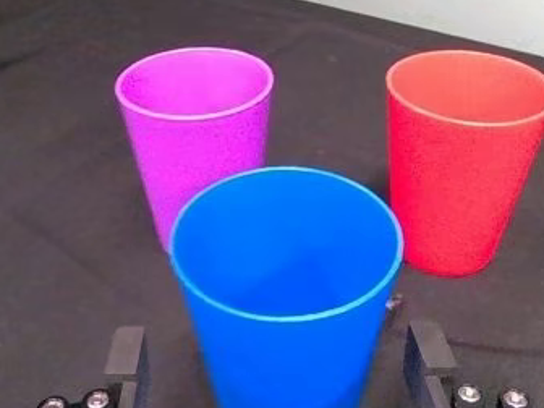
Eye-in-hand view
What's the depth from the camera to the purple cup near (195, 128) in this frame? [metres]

0.233

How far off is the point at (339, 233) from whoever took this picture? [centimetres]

20.8

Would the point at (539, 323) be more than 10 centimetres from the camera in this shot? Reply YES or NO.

YES

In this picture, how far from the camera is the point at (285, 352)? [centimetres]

16.1

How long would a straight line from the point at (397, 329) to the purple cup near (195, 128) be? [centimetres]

11.3

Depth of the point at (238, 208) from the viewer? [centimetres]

20.6

